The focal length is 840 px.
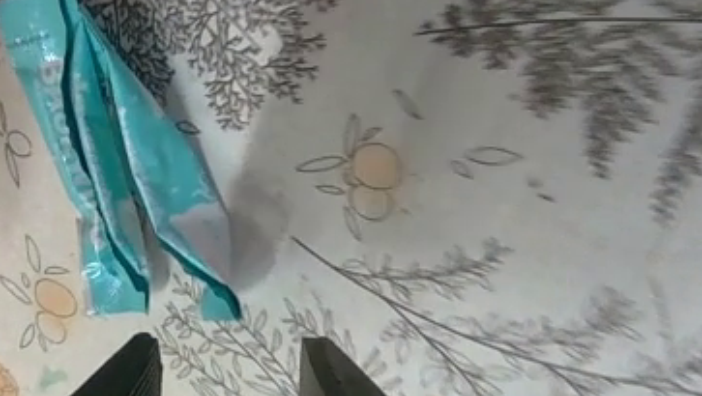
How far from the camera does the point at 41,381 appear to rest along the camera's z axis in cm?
21.9

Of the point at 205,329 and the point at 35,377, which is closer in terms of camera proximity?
the point at 205,329

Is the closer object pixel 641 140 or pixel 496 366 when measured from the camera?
pixel 641 140

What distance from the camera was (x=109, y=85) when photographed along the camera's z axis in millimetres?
159

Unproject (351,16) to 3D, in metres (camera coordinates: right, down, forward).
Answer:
(-0.001, -0.033, 0.155)

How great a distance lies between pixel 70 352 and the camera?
211 millimetres

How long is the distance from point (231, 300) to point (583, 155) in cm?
7.4

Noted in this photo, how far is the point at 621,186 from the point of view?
6.02 inches

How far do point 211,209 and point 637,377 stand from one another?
9.0 centimetres

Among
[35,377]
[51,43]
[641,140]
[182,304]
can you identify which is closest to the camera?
[641,140]

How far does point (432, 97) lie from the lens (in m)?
0.157

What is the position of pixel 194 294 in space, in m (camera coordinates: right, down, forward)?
(-0.037, 0.022, 0.191)

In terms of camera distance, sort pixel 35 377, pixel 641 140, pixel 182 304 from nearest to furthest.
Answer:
pixel 641 140, pixel 182 304, pixel 35 377

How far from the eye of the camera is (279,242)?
17.8 cm

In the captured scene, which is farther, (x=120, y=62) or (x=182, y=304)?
(x=182, y=304)

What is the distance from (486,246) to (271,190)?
0.044 m

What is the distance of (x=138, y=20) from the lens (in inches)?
6.61

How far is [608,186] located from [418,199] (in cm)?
3.4

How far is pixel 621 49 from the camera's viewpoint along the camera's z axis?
0.473 feet

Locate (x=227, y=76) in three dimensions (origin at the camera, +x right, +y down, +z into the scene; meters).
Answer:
(-0.025, -0.024, 0.167)

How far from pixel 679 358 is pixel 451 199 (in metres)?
0.051

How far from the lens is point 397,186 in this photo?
0.543ft

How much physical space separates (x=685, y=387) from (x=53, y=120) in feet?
0.451
